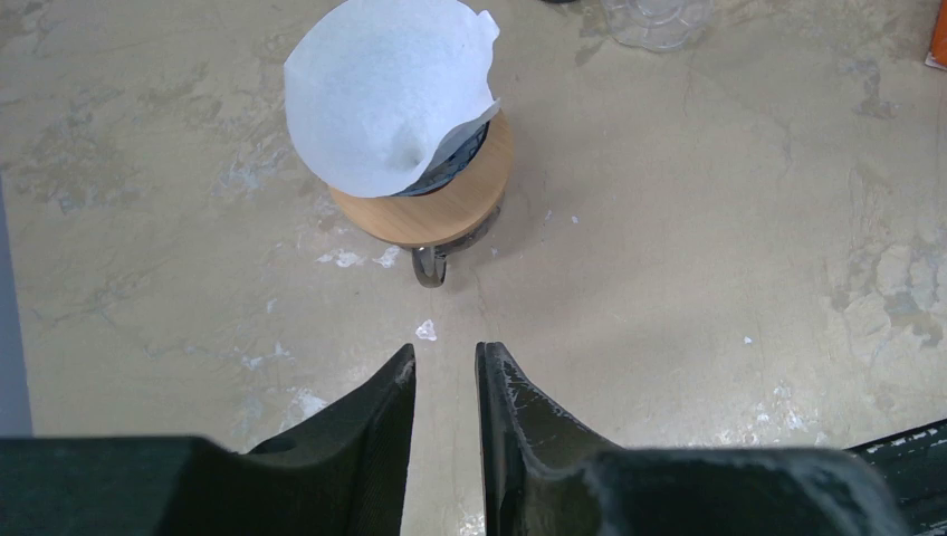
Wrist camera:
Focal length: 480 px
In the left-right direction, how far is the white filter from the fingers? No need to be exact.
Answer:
5 cm to the left.
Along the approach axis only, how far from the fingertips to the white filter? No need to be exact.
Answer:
18 cm.
